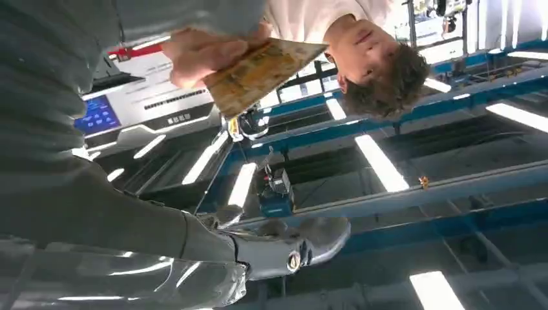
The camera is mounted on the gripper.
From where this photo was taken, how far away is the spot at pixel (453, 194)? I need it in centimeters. Estimated at 234.7 centimeters.
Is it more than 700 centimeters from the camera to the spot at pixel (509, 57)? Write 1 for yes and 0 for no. 0
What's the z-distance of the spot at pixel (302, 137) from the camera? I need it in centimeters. Around 433.9 centimeters.
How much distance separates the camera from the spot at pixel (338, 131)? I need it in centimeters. I'd estimate 426.4 centimeters.
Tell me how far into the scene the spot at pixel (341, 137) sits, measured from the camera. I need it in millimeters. I'd estimate 4323 millimeters.
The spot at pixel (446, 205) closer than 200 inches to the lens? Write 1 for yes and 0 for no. 1
